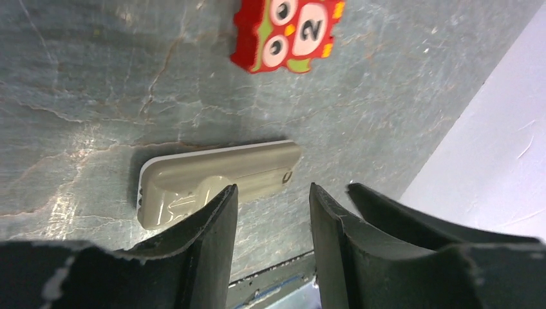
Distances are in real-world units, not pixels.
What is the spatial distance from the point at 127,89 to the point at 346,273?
0.12 meters

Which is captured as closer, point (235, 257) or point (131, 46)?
point (131, 46)

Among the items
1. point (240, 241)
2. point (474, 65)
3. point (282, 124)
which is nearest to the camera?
point (282, 124)

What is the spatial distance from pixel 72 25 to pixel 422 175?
871 mm

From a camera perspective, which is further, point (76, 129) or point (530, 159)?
point (530, 159)

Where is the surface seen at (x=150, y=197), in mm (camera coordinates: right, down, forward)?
(-71, 24, 156)

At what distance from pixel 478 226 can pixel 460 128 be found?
267 mm

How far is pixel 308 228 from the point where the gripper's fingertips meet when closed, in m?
0.29

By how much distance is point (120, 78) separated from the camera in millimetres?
127

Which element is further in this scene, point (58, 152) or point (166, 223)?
point (166, 223)

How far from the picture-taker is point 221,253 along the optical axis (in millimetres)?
100

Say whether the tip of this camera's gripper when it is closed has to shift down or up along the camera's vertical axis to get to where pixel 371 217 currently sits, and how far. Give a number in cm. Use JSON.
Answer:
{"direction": "down", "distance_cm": 2.7}

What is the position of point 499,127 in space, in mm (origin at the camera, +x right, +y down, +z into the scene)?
(580, -72, 717)

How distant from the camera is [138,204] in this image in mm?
166

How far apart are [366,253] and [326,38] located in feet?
0.50

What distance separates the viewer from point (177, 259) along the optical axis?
5.7 cm

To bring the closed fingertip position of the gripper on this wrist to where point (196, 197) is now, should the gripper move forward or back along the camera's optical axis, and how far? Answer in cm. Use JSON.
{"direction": "forward", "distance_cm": 2.4}

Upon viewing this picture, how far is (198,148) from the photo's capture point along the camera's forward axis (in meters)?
0.18

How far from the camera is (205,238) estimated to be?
80 mm

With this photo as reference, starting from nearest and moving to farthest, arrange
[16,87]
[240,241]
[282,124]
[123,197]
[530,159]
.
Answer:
1. [16,87]
2. [123,197]
3. [282,124]
4. [240,241]
5. [530,159]

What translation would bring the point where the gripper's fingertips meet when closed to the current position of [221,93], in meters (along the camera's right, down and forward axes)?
(-0.032, -0.057, 0.021)

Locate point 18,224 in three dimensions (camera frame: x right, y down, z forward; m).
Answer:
(-0.125, 0.034, 0.133)

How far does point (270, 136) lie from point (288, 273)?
32.3 cm

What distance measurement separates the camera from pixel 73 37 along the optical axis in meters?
0.11

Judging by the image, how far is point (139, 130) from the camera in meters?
0.15

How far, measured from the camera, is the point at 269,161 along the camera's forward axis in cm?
21.1
